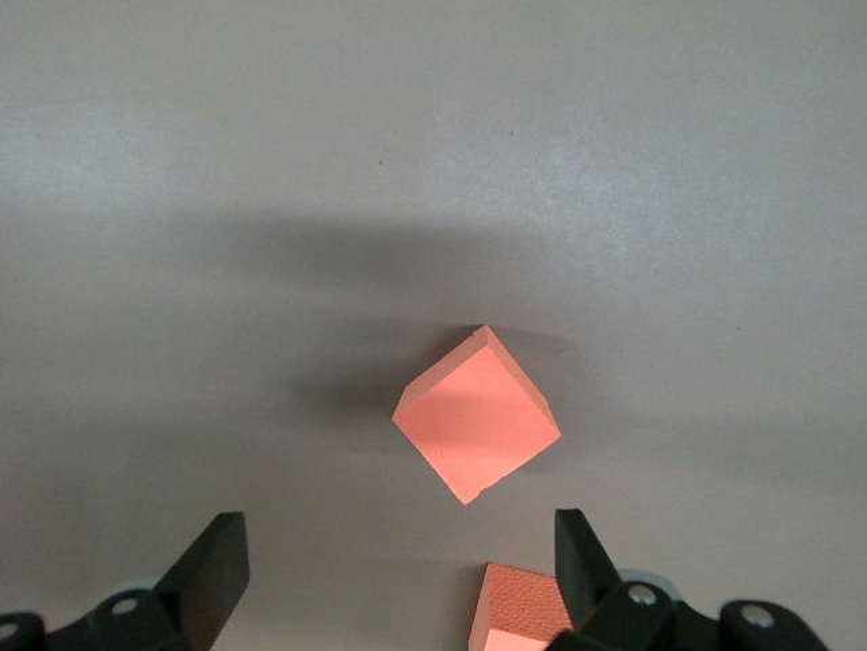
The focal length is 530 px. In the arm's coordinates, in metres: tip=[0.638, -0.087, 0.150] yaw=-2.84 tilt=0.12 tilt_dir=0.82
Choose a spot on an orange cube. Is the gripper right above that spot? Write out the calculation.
Orange cube: at (474, 414)
Going straight down, the gripper lands at: (432, 414)
Gap right in the image ~ 0.020 m
Gap up in the image ~ 0.001 m
Image right, in the arm's axes = (cos(yaw), sin(yaw)) = (cos(-2.84), sin(-2.84)) = (-0.955, -0.297)
Image up, in the arm's axes = (-sin(yaw), cos(yaw)) = (0.297, -0.955)
Move = gap right * image right + gap up * image up = 0.020 * (-0.955, -0.297) + 0.001 * (0.297, -0.955) = (-0.019, -0.007) m
New position = tip + move = (0.638, -0.087) + (-0.019, -0.007) = (0.619, -0.094) m
Distance to move = sqrt((-0.019)**2 + (-0.007)**2) = 0.02025 m
Lined up (within 0.02 m)? 0.02025 >= 0.02, so no
